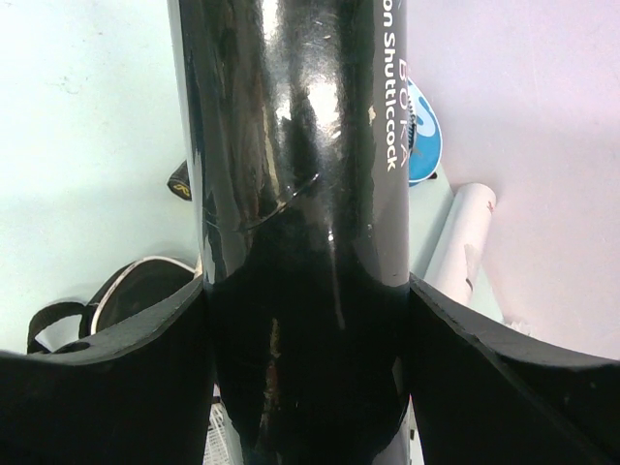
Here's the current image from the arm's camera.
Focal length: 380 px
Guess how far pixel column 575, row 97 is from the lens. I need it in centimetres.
51.1 cm
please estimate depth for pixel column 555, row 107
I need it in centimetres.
53.1 cm
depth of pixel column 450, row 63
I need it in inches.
24.9 in
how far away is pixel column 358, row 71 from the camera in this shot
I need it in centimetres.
8.4 cm
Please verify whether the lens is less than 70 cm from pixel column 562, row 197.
Yes
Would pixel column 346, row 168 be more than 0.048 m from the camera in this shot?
Yes
